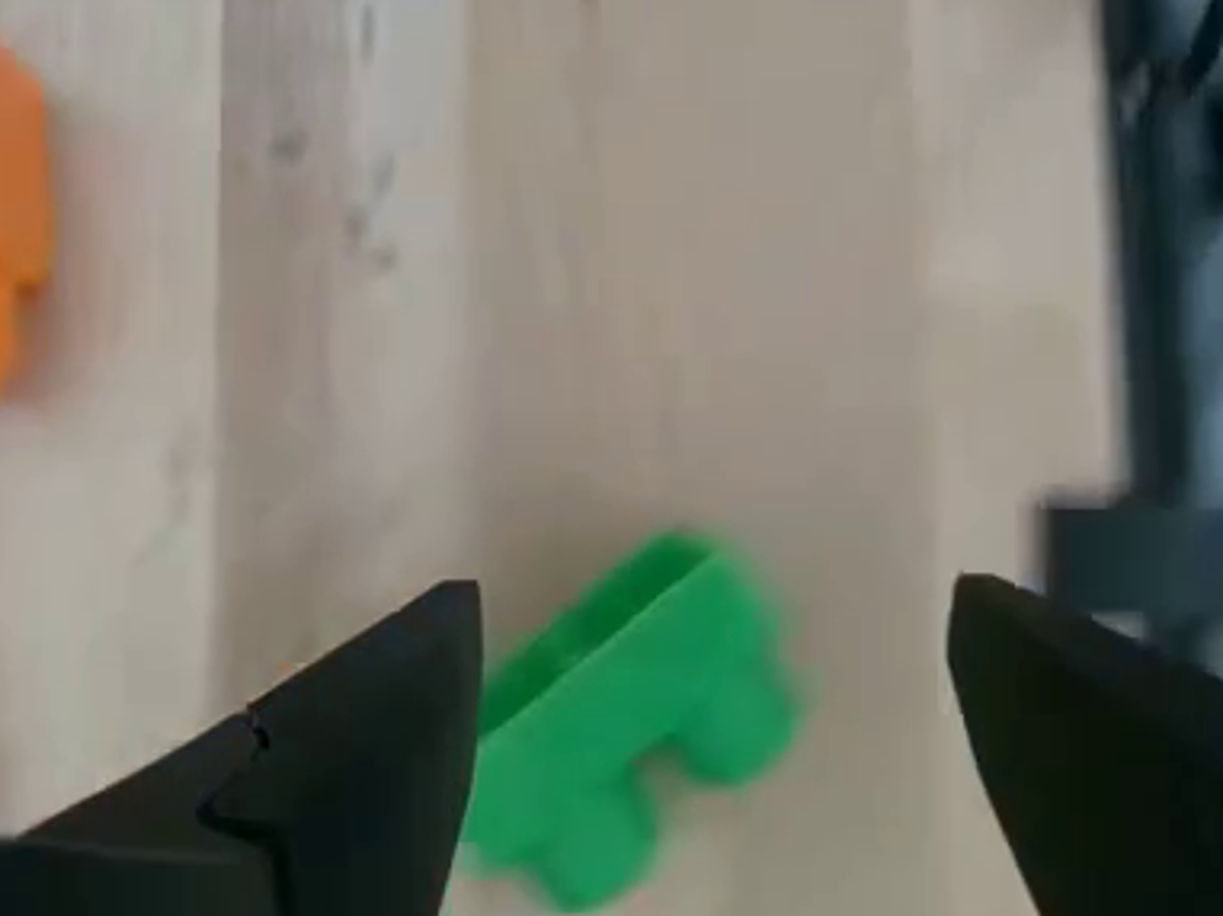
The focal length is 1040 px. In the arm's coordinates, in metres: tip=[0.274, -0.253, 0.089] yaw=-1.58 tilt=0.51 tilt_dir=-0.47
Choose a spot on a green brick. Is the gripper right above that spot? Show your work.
Green brick: at (622, 715)
Spot straight below the gripper: (552, 581)
Gap right in the image ≈ 0.005 m
Gap up in the image ≈ -0.020 m
Image right, in the arm's axes = (cos(yaw), sin(yaw)) = (cos(-1.58), sin(-1.58)) = (-0.009, -1.000)
Image up, in the arm's axes = (-sin(yaw), cos(yaw)) = (1.000, -0.009)
Move = gap right × image right + gap up × image up = 0.005 × (-0.009, -1.000) + (-0.020) × (1.000, -0.009) = (-0.020, -0.005) m
New position = tip + move = (0.274, -0.253) + (-0.020, -0.005) = (0.254, -0.258) m
Distance to move = √((-0.020)² + (-0.005)²) = 0.021 m
Lined up (within 0.02 m)? 0.021 ≥ 0.02, so no
